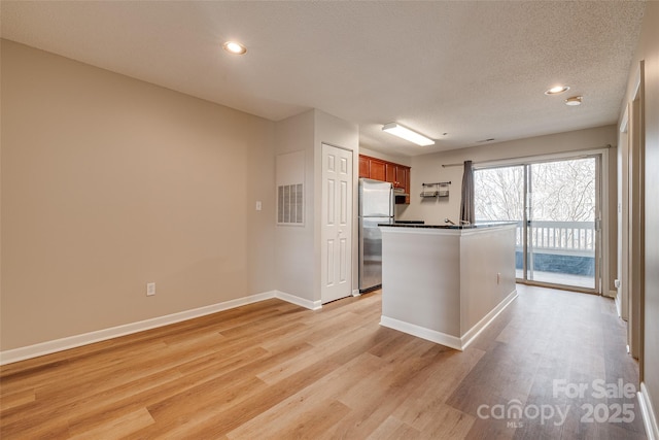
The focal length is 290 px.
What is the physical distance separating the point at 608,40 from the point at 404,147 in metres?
3.50

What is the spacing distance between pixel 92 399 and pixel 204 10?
8.62ft

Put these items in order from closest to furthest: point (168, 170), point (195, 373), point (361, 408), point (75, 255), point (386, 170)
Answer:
1. point (361, 408)
2. point (195, 373)
3. point (75, 255)
4. point (168, 170)
5. point (386, 170)

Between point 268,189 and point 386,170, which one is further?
point 386,170

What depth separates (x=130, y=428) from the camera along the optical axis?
5.16ft

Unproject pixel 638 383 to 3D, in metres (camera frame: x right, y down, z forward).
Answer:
(2.08, 1.10, 1.93)

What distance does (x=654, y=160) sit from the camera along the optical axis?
1.55m

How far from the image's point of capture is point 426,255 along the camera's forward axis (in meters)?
2.69

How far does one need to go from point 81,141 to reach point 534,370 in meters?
4.19

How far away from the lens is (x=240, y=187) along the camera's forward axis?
3705 mm

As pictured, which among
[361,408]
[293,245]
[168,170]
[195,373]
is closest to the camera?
[361,408]

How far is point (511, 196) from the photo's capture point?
200 inches

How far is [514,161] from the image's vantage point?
4.98m

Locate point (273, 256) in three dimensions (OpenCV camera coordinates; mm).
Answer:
(-802, 515, 4098)

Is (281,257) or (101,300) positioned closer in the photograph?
(101,300)

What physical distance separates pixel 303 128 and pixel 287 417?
3129mm

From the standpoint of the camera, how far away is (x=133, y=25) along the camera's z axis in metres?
2.06

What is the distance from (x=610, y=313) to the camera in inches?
133

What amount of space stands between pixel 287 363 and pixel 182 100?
115 inches

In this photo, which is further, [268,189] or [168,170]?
[268,189]

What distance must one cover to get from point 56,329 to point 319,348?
7.39 ft

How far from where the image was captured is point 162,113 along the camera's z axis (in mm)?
3033

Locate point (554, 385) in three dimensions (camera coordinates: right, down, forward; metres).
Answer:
(1.53, 1.13, 1.96)
